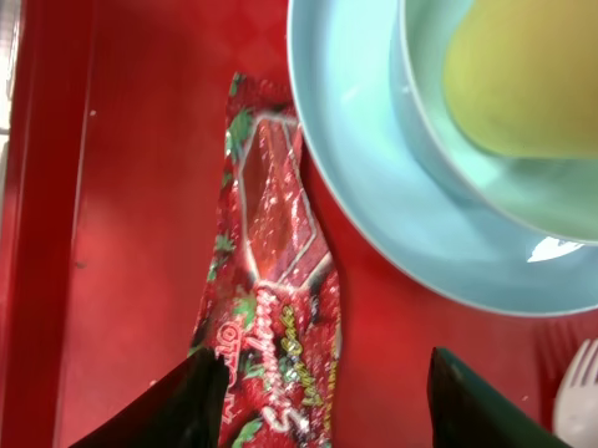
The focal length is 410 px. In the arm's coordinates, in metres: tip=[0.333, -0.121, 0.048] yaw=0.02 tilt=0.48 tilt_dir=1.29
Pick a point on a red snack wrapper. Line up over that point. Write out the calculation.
Red snack wrapper: at (269, 312)
Spot straight below the gripper: (302, 315)
Gap right in the picture ≈ -0.012 m
Gap up in the picture ≈ 0.000 m
Picture right, in the arm's axes = (cos(yaw), sin(yaw)) = (cos(0.02), sin(0.02)) = (1.000, 0.020)
Picture up, in the arm's axes = (-sin(yaw), cos(yaw)) = (-0.020, 1.000)
Move = gap right × picture right + gap up × picture up = -0.012 × (1.000, 0.020) + 0.000 × (-0.020, 1.000) = (-0.012, 0.000) m
Goal = tip + move = (0.333, -0.121) + (-0.012, 0.000) = (0.321, -0.121) m
Distance to move = √((-0.012)² + 0.000²) = 0.012 m
Lined up before moving (within 0.02 m)? 0.012 < 0.02, so yes
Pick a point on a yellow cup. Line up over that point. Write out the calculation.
Yellow cup: at (584, 79)
Spot straight below the gripper: (302, 315)
Gap right in the picture ≈ 0.048 m
Gap up in the picture ≈ 0.063 m
Picture right, in the arm's axes = (cos(yaw), sin(yaw)) = (cos(0.02), sin(0.02)) = (1.000, 0.020)
Picture up, in the arm's axes = (-sin(yaw), cos(yaw)) = (-0.020, 1.000)
Move = gap right × picture right + gap up × picture up = 0.048 × (1.000, 0.020) + 0.063 × (-0.020, 1.000) = (0.047, 0.064) m
Goal = tip + move = (0.333, -0.121) + (0.047, 0.064) = (0.380, -0.057) m
Distance to move = √(0.047² + 0.064²) = 0.079 m
Lined up before moving (within 0.02 m)? 0.079 ≥ 0.02, so no
